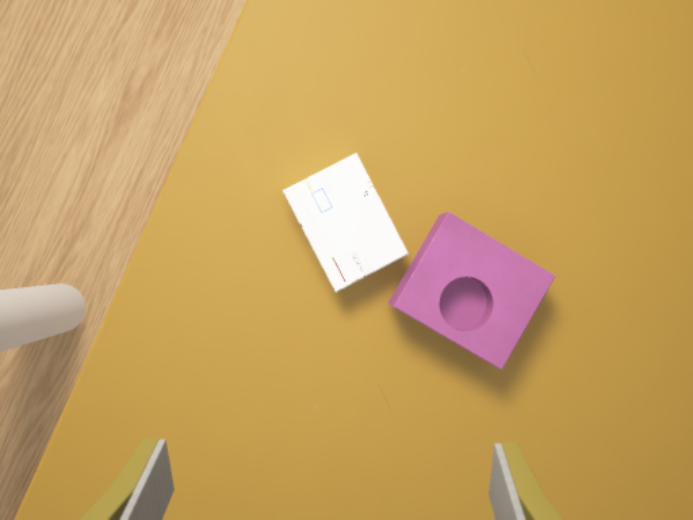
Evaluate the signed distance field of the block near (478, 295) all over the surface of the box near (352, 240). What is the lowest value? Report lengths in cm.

0.6

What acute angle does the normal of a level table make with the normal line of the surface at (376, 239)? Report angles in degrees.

0

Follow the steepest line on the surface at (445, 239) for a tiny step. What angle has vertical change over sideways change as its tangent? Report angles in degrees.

0

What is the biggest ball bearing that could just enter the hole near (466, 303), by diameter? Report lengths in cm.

2.7

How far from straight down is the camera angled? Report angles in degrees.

4

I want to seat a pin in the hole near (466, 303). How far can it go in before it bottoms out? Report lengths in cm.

1.1

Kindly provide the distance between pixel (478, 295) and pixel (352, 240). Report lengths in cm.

7.2

